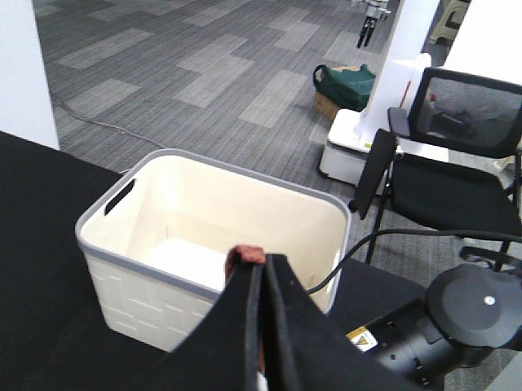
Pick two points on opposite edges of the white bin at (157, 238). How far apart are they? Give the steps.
Real size ≈ 35.5 cm
Opposite edges: (94, 281), (304, 187)
Size in the image = sqrt((304 - 94)^2 + (281 - 187)^2) = 230 px
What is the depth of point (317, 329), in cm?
7.8
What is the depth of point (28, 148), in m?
0.990
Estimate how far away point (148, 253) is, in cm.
77.3
